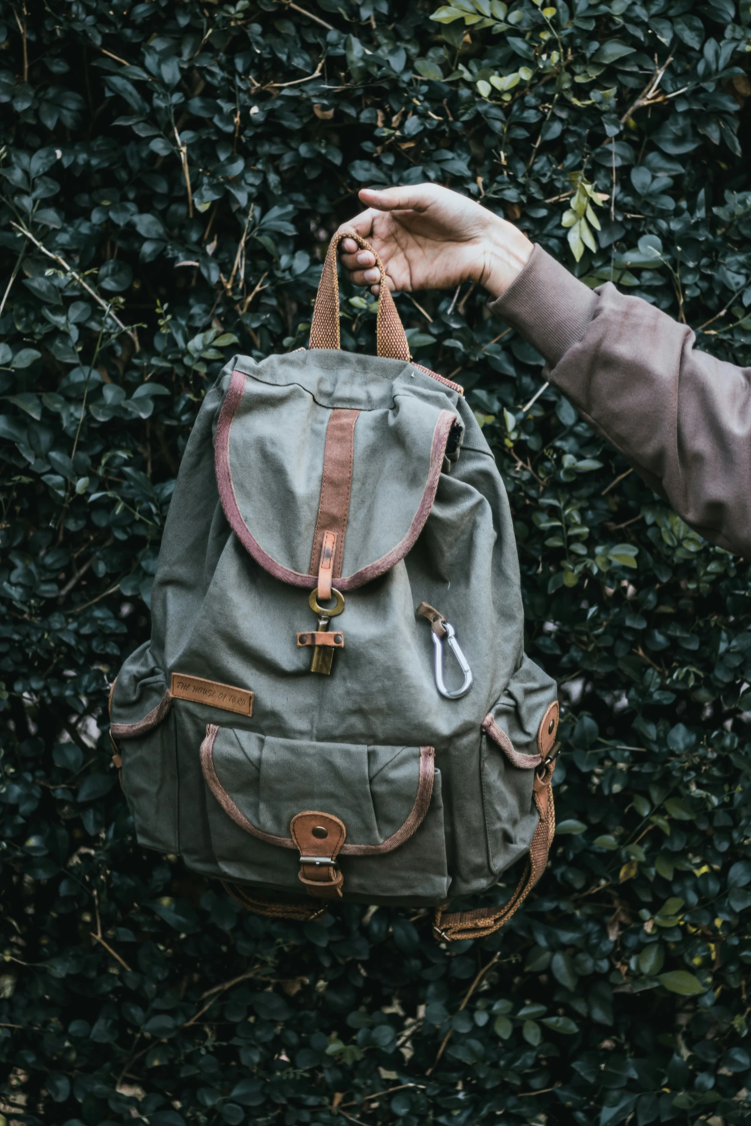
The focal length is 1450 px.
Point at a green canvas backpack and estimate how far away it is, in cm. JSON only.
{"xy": [341, 645], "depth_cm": 102.5}
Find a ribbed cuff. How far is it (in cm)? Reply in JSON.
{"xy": [547, 306], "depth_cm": 108.1}
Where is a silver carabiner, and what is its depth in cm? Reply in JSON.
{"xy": [458, 659], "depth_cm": 104.6}
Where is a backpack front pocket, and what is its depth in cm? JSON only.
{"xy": [340, 798], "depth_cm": 102.8}
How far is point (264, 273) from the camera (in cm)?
131.1
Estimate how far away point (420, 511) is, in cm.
103.4
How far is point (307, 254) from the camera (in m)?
1.31
